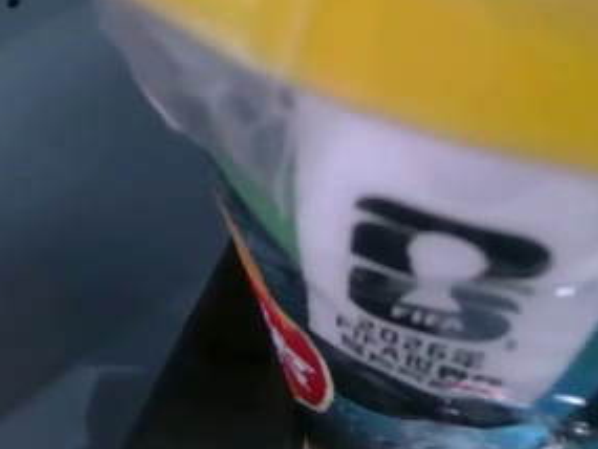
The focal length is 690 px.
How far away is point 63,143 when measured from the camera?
28.8 centimetres

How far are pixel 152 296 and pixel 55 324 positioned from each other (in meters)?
0.034

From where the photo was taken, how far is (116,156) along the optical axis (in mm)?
286

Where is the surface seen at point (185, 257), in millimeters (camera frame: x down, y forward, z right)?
(12, 265, -42)

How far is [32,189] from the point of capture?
27.7 centimetres

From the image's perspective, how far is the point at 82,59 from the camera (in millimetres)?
311

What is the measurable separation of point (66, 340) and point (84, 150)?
0.265 feet

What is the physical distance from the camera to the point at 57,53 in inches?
12.28

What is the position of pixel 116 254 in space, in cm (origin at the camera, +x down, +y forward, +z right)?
(1.1, 26.5, -6.7)

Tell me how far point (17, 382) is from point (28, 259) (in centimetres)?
4.6

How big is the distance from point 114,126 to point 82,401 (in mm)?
114

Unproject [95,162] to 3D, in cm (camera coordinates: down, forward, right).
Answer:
(-2.5, 28.5, -8.1)

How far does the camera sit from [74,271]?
26.1cm

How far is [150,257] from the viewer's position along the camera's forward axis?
10.41 inches

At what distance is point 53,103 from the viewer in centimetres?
29.8

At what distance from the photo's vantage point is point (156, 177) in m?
0.282

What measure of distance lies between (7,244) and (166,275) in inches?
2.39
